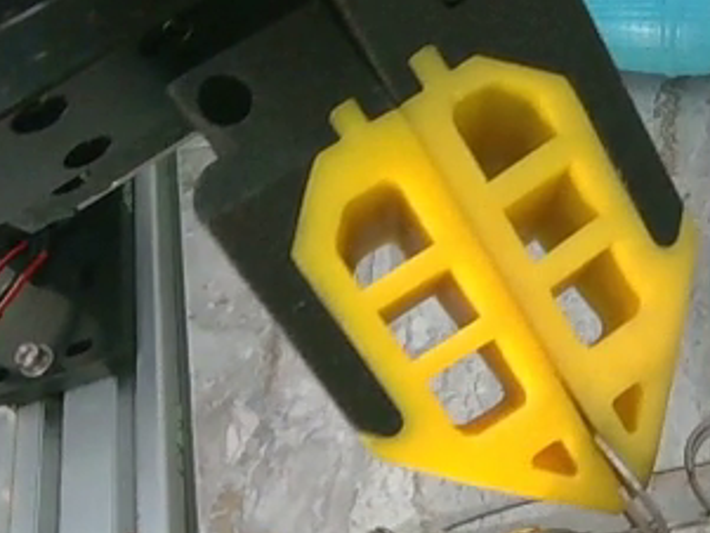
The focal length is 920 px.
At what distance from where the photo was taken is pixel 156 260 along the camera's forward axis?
384 millimetres

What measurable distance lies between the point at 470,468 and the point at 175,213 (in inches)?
12.11

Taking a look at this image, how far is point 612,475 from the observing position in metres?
0.12

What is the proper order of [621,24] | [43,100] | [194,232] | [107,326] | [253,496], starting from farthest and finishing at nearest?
[194,232] > [107,326] > [621,24] > [253,496] > [43,100]

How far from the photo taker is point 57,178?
12.3 cm

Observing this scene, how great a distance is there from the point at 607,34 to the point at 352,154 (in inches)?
10.03

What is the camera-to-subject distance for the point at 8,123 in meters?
0.10

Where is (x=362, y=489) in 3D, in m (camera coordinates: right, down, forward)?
(0.003, 0.071, 0.293)

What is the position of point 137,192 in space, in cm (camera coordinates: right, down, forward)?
(-9.2, -3.2, 41.3)

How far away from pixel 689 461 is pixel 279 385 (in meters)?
0.14

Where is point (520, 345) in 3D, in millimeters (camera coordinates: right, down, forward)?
(20, 10, 112)

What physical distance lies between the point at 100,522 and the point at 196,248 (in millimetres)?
113

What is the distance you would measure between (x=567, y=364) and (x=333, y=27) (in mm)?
49

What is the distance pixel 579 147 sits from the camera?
11.0 centimetres

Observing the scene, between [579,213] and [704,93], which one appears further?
[704,93]

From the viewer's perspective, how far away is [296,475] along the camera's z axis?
30.4cm

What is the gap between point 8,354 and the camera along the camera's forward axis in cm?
36.7

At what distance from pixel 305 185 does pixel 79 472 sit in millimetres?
262

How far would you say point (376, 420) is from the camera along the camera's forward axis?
111mm

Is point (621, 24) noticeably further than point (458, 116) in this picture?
Yes

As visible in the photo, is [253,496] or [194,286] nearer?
[253,496]

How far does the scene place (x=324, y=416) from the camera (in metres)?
0.31

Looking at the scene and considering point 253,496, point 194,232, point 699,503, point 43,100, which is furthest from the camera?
point 194,232
